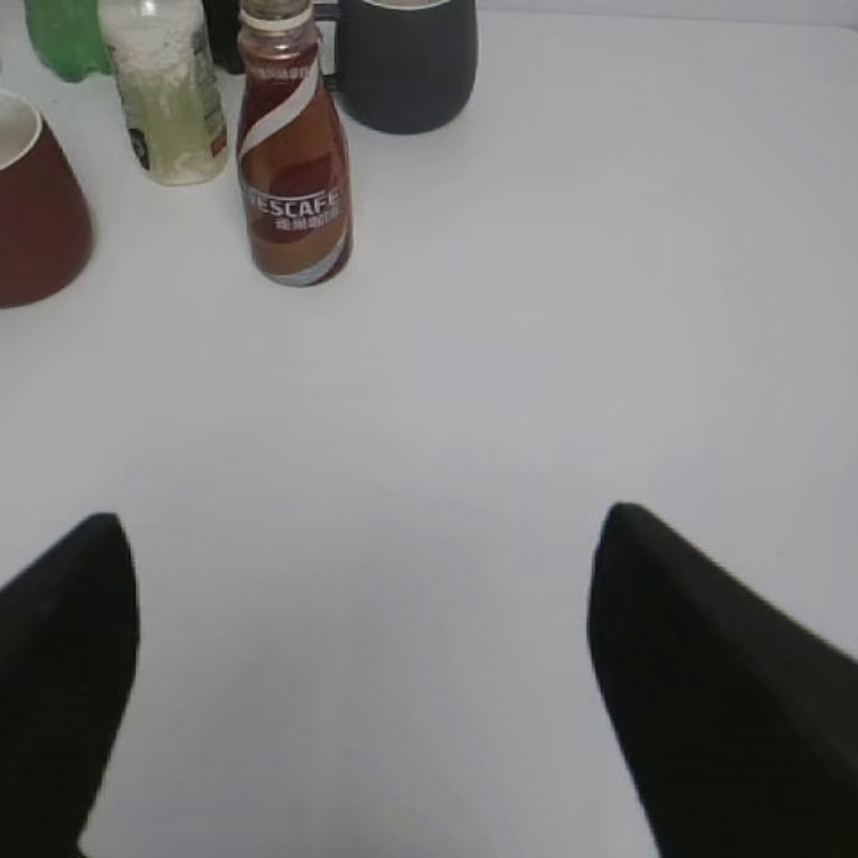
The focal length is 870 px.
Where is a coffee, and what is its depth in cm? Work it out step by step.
Pixel: (295, 181)
Opposite edges: (236, 147), (346, 135)
Span in pixels = √((346 - 236)² + (147 - 135)²) = 111 px
Physical span ≈ 5.3 cm
Depth = focal length × physical span / span in pixels = 870 × 5.3 / 111 = 41.5 cm
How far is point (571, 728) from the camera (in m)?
0.335
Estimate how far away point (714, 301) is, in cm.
46.2
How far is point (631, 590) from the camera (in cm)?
10.4
